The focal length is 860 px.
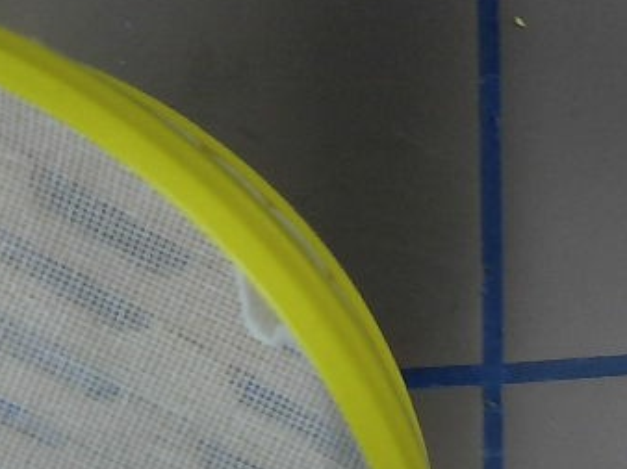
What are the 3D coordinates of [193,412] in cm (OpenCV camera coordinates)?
(-2.2, 3.2, 15.6)

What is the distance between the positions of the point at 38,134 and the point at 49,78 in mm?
30

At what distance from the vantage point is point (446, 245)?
38.9cm

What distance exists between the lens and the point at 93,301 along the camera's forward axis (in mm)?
154

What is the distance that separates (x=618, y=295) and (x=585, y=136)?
76mm

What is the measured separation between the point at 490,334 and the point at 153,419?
26.1 centimetres

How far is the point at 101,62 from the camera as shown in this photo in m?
0.374

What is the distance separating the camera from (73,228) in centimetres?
15.1

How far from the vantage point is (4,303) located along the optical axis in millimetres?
156

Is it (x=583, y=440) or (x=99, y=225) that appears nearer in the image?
(x=99, y=225)

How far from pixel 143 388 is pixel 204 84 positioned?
23.9 cm

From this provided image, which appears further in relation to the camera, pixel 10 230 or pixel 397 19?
pixel 397 19

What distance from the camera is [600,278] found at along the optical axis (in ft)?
1.298

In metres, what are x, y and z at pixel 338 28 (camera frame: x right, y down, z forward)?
(0.011, -0.088, 0.380)

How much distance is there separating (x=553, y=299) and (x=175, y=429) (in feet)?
0.901

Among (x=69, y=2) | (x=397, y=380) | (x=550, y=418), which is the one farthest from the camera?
(x=550, y=418)

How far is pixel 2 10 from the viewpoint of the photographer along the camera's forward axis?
0.369m

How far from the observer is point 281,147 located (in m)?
0.381

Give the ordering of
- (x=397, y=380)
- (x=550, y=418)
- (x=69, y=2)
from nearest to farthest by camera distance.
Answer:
(x=397, y=380) < (x=69, y=2) < (x=550, y=418)

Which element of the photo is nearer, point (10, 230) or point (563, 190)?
point (10, 230)

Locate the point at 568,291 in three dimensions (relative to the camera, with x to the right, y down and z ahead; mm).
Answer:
(119, 27, 395)

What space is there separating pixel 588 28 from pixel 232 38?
15.8 centimetres

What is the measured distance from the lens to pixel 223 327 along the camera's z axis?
5.97 inches
